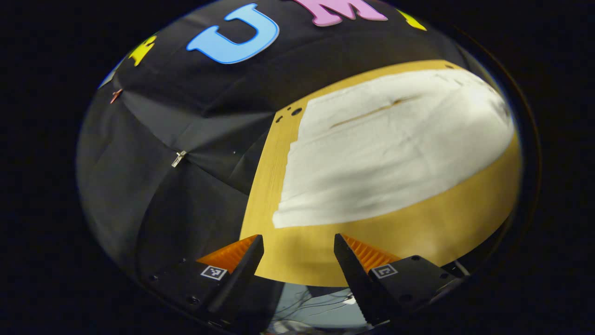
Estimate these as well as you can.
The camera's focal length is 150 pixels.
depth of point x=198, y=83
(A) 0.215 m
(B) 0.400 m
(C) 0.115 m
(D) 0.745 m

(B)

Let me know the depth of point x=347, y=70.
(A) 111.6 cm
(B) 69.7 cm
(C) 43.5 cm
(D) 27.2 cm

(C)

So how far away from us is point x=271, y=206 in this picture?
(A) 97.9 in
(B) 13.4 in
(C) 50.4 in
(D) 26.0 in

(B)

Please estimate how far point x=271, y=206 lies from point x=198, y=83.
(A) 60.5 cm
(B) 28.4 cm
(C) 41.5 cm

(A)

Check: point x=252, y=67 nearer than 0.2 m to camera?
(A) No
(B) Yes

(A)

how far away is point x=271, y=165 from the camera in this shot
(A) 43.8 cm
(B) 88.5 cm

(A)

